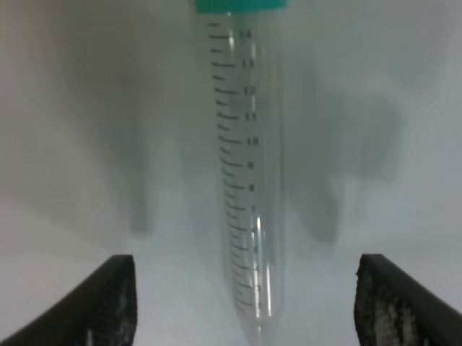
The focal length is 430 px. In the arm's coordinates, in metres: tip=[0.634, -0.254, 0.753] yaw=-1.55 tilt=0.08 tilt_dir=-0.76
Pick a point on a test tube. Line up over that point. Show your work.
Test tube: at (245, 181)
Where the gripper would land: (238, 240)
Offset right in the image ≈ 0.002 m
Offset up in the image ≈ 0.021 m
Image right, in the arm's axes = (cos(yaw), sin(yaw)) = (cos(-1.55), sin(-1.55)) = (0.021, -1.000)
Image up, in the arm's axes = (-sin(yaw), cos(yaw)) = (1.000, 0.021)
Move = offset right × image right + offset up × image up = 0.002 × (0.021, -1.000) + 0.021 × (1.000, 0.021) = (0.021, -0.002) m
Goal = tip + move = (0.634, -0.254) + (0.021, -0.002) = (0.655, -0.256) m
Length of the move = √(0.021² + (-0.002)²) = 0.021 m
Lined up already (within 0.02 m)? 0.021 ≥ 0.02, so no
